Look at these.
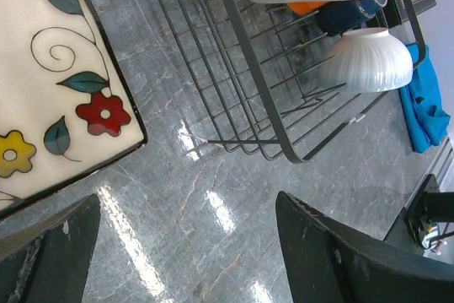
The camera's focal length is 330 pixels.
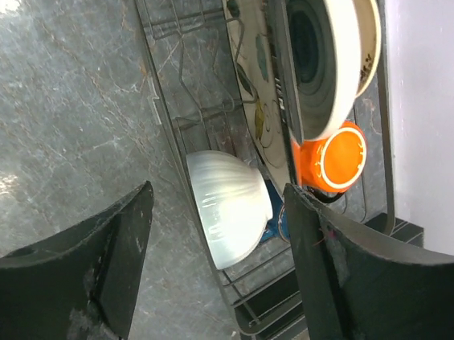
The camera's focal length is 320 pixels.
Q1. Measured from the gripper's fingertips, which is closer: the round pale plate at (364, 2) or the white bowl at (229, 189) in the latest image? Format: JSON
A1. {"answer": "white bowl"}

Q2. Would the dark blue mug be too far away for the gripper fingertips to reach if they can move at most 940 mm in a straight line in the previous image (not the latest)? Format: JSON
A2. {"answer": false}

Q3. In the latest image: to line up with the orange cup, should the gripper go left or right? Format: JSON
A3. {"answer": "right"}

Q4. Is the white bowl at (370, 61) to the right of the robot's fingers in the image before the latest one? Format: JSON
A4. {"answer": true}

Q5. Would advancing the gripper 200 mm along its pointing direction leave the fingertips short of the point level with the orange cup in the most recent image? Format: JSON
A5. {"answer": false}

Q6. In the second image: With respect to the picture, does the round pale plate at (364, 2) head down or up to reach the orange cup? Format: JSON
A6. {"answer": "down"}

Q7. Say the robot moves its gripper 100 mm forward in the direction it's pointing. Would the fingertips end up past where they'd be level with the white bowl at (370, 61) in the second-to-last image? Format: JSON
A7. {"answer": false}

